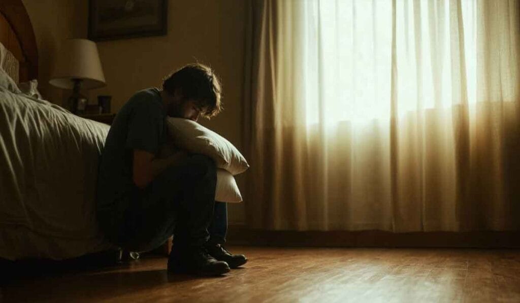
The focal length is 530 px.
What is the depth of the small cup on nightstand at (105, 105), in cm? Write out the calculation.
Opposite edges: (104, 95), (104, 113)
Physical size ≈ 12.0 cm
Size in the image = 113 - 95 = 18 px
Distance from the camera = focal length · physical size / size in the image = 530 · 12.0 / 18 = 353.3 cm
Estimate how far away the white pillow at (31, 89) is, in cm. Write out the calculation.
Opposite edges: (33, 79), (39, 99)
Physical size ≈ 8.8 cm
Size in the image = √((39 - 33)² + (99 - 79)²) = 21 px
Distance from the camera = focal length · physical size / size in the image = 530 · 8.8 / 21 = 222.1 cm
